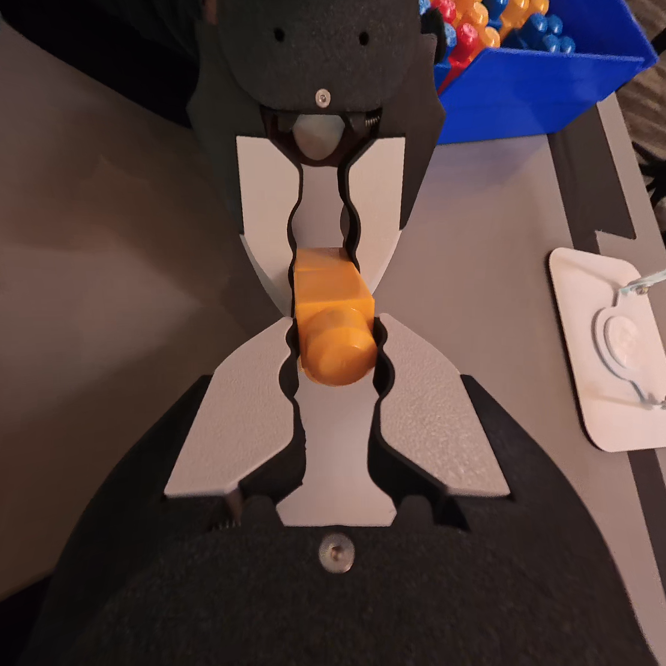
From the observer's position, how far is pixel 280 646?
0.129 feet

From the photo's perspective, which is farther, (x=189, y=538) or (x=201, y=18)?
(x=201, y=18)

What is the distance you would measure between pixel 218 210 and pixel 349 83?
6.00 inches

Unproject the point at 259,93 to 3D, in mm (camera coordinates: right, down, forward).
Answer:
(-28, -90, 117)

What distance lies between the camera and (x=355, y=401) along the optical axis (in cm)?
23.0

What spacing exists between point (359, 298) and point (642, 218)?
0.57 metres

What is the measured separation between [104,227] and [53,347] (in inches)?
3.33

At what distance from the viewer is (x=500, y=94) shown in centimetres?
28.7

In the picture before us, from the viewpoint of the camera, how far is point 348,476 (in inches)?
8.38

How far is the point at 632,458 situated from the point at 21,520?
1.624 ft

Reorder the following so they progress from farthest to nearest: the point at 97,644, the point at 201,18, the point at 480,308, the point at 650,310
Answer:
1. the point at 650,310
2. the point at 480,308
3. the point at 201,18
4. the point at 97,644

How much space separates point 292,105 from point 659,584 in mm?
481

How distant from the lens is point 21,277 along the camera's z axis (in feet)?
0.61

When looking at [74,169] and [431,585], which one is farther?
[74,169]

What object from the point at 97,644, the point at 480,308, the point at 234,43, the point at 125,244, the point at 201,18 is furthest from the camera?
the point at 480,308

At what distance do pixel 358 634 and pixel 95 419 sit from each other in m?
0.20

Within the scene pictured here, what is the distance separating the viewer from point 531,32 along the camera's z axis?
1.204ft

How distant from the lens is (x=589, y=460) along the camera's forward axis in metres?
0.29

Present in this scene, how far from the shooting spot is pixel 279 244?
0.15 metres

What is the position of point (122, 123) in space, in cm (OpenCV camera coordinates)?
(-15.7, -15.6, 23.2)

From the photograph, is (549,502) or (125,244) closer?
(549,502)

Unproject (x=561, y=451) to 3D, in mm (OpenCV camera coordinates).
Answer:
(216, 112, 279)

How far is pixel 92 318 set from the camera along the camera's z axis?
0.19 meters
